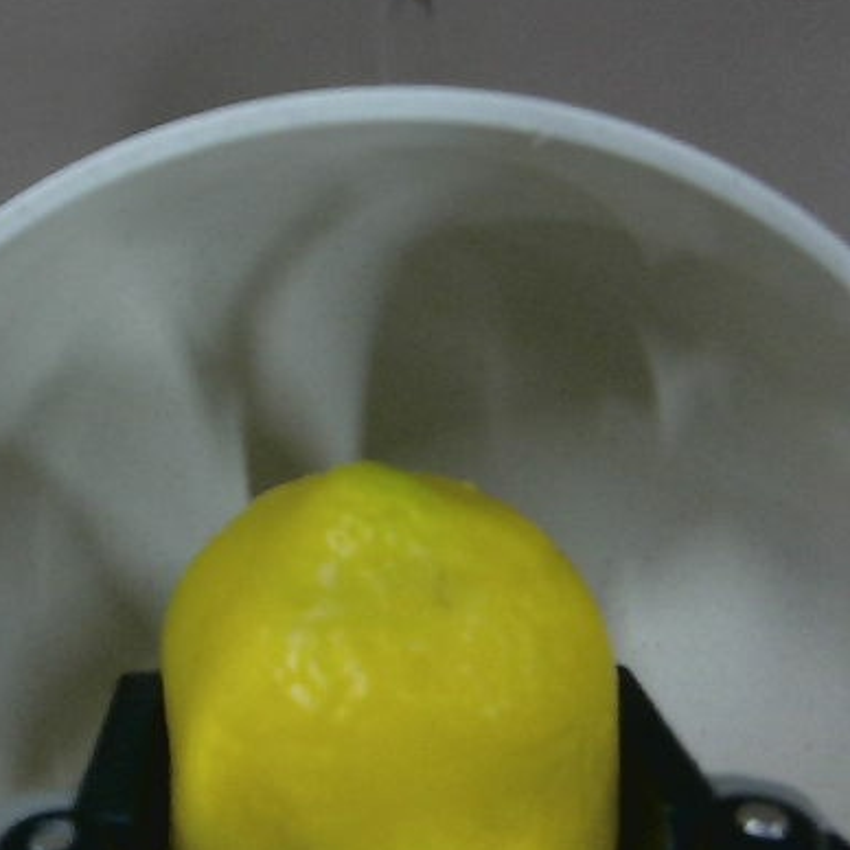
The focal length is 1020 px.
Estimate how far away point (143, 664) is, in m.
0.19
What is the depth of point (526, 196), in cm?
18.0
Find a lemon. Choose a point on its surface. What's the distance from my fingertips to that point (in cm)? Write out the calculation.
Where the fingertips would meet: pixel (370, 719), depth ≈ 16.0 cm
Lemon: pixel (391, 675), depth ≈ 13.0 cm
Ahead = object depth − fingertip depth = 13.0 − 16.0 = -3.0 cm
Right of the fingertips ≈ 0.0 cm
Down from the fingertips ≈ -1.6 cm
Total distance = √(ahead² + right² + down²) = √((-3.0)² + 0.0² + (-1.6)²) = 3.4 cm
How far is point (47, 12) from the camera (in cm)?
17.7
